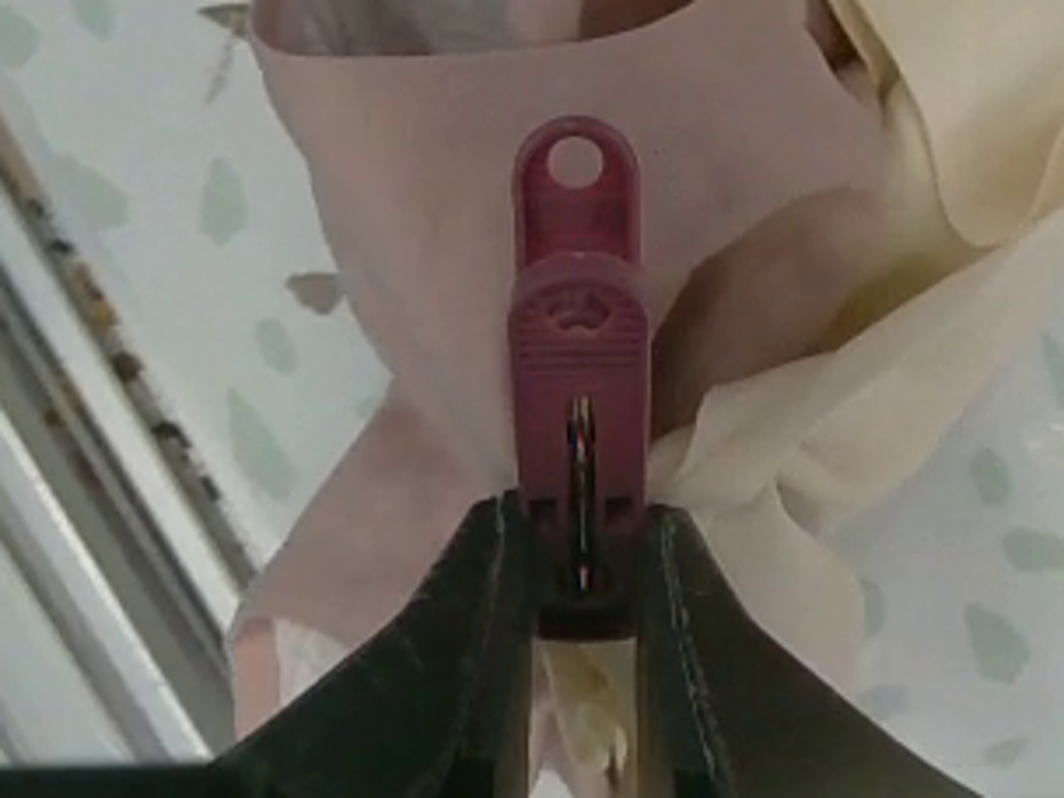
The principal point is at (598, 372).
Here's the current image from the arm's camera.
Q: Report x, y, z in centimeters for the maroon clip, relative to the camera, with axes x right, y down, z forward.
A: (-0.2, -0.6, 13.5)
